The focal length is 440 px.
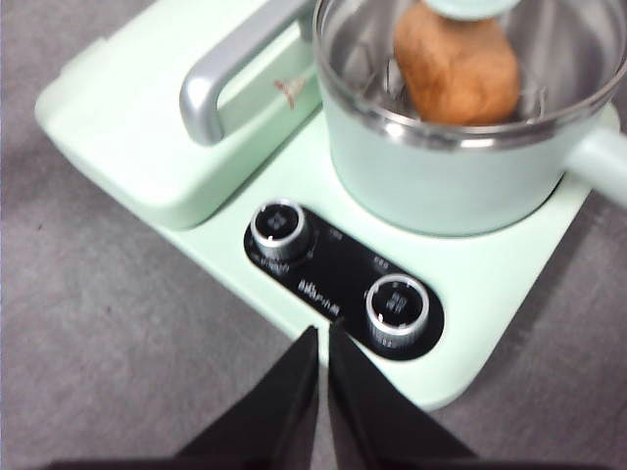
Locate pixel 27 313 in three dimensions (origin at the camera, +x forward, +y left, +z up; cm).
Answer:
(33.8, 22.4, -6.1)

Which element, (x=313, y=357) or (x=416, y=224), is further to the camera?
(x=416, y=224)

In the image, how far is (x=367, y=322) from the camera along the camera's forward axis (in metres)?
0.245

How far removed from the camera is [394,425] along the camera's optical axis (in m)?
0.074

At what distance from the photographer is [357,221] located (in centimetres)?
28.1

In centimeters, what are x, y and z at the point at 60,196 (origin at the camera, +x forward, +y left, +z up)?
(39.3, 23.1, 3.3)

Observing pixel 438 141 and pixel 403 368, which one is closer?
pixel 438 141

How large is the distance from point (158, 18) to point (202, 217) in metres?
0.184

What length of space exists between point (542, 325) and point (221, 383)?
8.47 inches

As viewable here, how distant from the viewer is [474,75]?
22.4cm

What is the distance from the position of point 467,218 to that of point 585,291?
11.7 centimetres

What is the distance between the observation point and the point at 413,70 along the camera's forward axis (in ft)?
0.817

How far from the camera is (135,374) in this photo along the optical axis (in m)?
0.306

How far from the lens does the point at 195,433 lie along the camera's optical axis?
28.3cm

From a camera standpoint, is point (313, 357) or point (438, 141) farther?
point (438, 141)

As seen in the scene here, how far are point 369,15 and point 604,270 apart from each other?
231mm

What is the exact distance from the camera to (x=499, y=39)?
0.229 m
